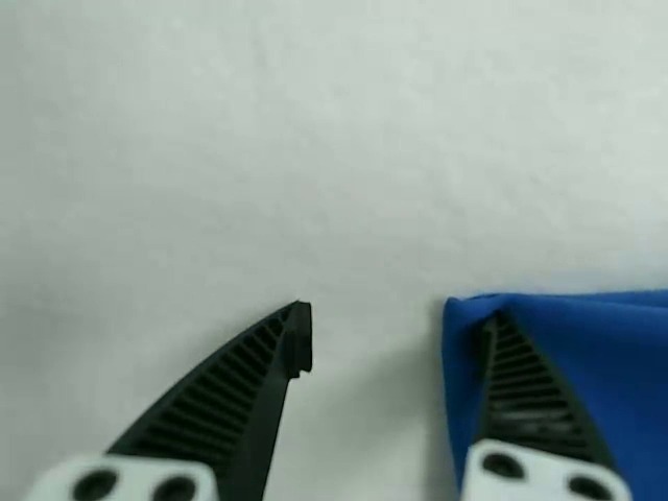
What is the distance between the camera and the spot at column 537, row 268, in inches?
5
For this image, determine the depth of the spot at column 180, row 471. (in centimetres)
7
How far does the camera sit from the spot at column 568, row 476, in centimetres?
7
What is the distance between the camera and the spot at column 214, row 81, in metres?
0.13
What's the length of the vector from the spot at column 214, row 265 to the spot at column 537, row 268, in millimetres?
93
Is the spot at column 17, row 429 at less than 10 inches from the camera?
yes
